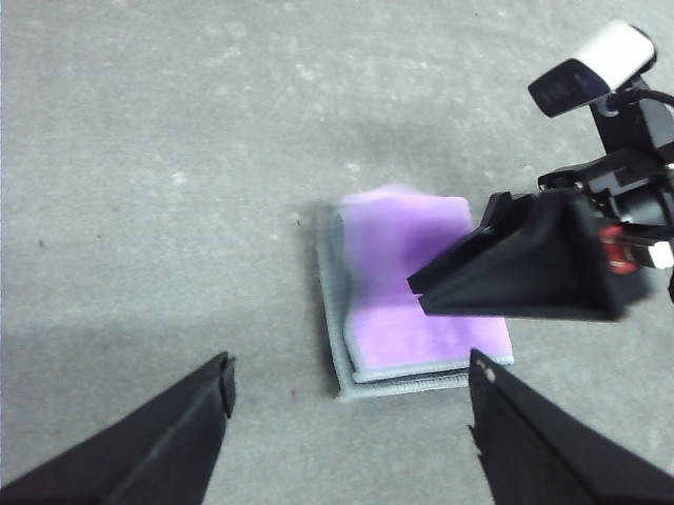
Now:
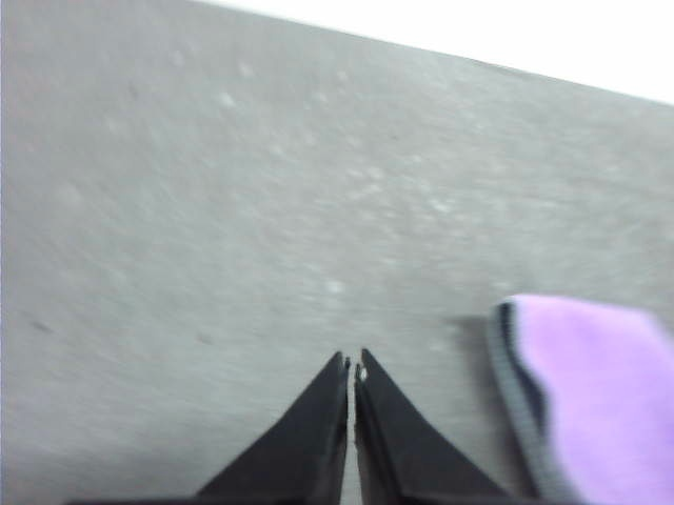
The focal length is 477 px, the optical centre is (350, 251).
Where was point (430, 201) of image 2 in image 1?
[294, 67]
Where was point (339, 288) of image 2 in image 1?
[183, 180]
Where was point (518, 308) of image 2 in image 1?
[338, 210]
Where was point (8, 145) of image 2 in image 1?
out of view
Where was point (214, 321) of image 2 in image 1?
[50, 224]
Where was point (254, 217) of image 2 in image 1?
[90, 97]
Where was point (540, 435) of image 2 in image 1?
[344, 312]
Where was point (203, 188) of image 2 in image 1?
[30, 62]
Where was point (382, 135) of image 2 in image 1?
out of view
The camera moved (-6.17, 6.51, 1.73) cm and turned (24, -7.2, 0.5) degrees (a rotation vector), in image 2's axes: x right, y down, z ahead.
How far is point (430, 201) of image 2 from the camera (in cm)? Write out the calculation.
Same point in image 1: (294, 67)
Lens distortion: small
With the camera's turn undone = (294, 67) rotated by (-24, 7.2, -0.5) degrees = (356, 276)
Disparity in y = 276 - 201 = 75 px
Pixels from centre = 276 - 251 = 25 px
Depth = (focal length * move down - pixels from centre * move ahead) / disparity = (477 * 6.51 - 25 * 1.73) / 75 = (3105.27 - 43.25) / 75 = 3062.02 / 75 = 40.8 cm
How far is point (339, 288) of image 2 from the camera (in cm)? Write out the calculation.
Same point in image 1: (183, 180)
Lens distortion: small
With the camera's turn undone = (183, 180) rotated by (-24, 7.2, -0.5) degrees = (245, 384)
Disparity in y = 384 - 288 = 96 px
Pixels from centre = 384 - 251 = 133 px
Depth = (focal length * move down - pixels from centre * move ahead) / disparity = (477 * 6.51 - 133 * 1.73) / 96 = (3105.27 - 230.09) / 96 = 2875.18 / 96 = 29.9 cm
